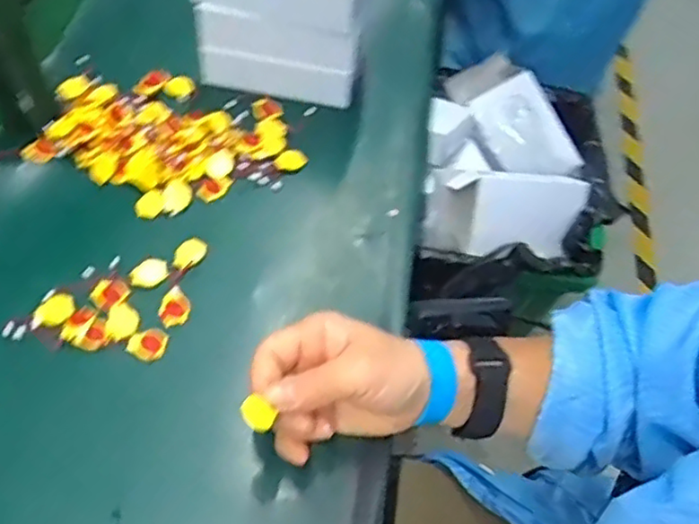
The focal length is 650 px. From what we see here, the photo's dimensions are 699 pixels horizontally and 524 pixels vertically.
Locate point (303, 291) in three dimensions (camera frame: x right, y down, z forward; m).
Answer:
(-0.035, 0.022, 0.494)

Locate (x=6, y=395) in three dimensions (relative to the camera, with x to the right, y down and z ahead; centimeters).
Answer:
(-22.4, 8.7, 41.6)

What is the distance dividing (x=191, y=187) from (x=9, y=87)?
0.509 ft

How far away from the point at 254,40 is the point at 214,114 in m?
0.072

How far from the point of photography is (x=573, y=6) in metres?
0.901

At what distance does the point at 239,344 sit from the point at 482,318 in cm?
17.3

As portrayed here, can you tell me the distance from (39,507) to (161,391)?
0.330 feet

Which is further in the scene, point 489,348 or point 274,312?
point 274,312

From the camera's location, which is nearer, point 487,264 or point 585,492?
point 585,492

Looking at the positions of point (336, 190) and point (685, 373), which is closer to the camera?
point (685, 373)

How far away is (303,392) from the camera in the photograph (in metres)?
0.368

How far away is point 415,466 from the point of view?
667mm

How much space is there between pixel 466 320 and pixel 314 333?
113 millimetres

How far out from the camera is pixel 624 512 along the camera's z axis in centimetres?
34.1

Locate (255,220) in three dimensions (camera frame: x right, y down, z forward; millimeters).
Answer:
(-76, -34, 525)

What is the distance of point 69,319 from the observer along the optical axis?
0.453 meters

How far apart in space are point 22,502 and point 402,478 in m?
0.387

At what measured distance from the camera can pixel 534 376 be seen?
418 mm

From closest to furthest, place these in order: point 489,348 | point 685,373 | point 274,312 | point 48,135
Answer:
point 685,373
point 489,348
point 274,312
point 48,135

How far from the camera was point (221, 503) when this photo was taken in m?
0.410

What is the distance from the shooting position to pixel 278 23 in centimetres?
54.1

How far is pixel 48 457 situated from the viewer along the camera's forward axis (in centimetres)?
40.5

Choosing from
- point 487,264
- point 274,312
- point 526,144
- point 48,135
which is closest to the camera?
point 274,312
